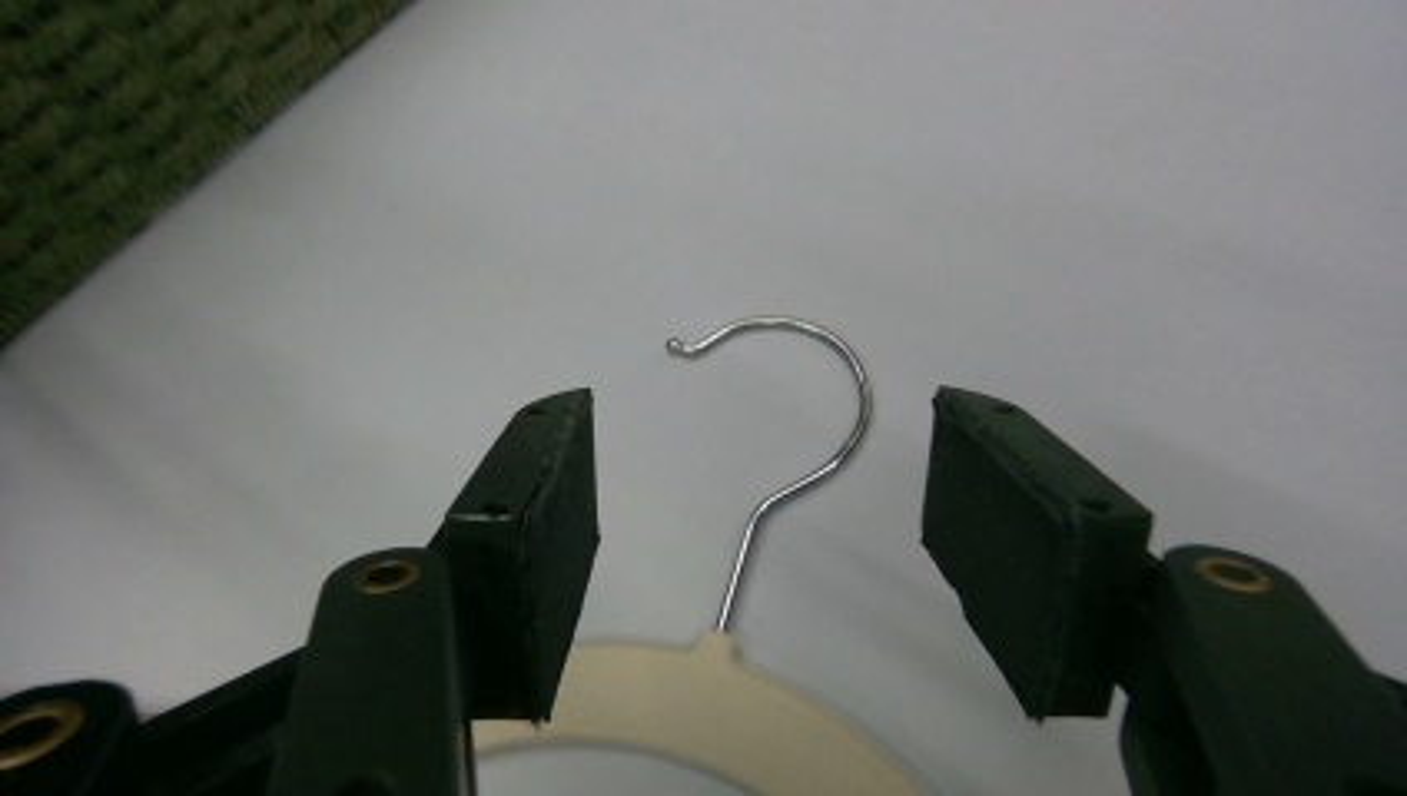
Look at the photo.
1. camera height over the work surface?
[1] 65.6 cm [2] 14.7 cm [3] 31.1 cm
2
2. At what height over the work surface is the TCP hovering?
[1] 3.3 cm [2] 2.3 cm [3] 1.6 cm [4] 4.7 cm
4
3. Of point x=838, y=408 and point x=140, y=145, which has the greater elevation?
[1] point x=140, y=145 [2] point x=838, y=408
1
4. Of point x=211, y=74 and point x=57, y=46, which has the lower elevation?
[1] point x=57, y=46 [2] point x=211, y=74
2
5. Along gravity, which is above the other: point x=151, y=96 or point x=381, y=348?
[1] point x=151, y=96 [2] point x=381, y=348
1
